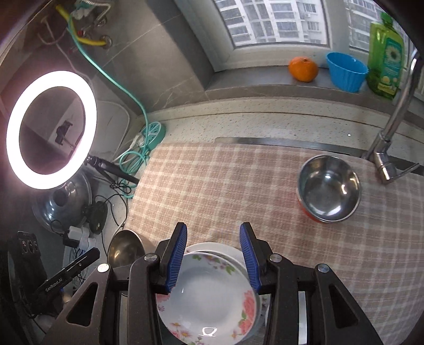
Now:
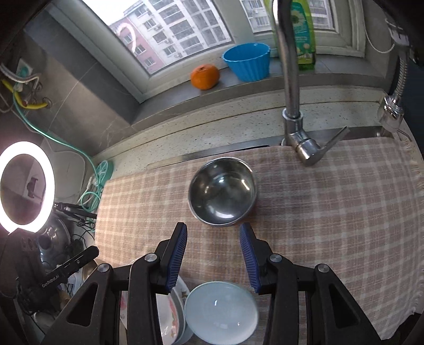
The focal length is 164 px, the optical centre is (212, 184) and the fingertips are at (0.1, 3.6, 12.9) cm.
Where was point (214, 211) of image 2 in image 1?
[313, 205]
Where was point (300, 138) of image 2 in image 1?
[384, 159]
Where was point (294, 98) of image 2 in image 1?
[394, 125]
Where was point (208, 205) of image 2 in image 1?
[308, 198]
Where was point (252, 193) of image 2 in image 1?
[349, 199]
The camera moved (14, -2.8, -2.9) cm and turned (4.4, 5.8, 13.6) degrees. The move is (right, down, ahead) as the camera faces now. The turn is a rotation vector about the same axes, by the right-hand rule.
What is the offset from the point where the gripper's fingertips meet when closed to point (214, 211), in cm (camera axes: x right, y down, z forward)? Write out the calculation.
Same point in image 1: (313, 205)
Lens distortion: too large to triangulate
Depth by eye ≈ 27.0 cm
Right of the camera = (x − centre x) × depth / focal length = (214 − 212) × 27.0 / 164 = 0.3 cm
Down from the camera = (y − centre y) × depth / focal length = (211 − 184) × 27.0 / 164 = 4.4 cm
Offset = (right, down, depth) − fingertips = (0.3, 4.4, 27.0) − (0.1, 3.6, 12.9) = (0.2, 0.8, 14.1) cm
Would closing now pinch that exact spot? no
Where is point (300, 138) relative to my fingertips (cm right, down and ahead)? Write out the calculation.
Same point in image 1: (384, 159)
Lens distortion: too large to triangulate
Depth by eye ≈ 23.9 cm
Right of the camera ≈ 14.7 cm
Down from the camera ≈ -7.8 cm
Offset = (right, down, depth) − fingertips = (14.7, -7.8, 23.9) − (0.1, 3.6, 12.9) = (14.6, -11.4, 11.0) cm
Would closing now pinch that exact spot? no
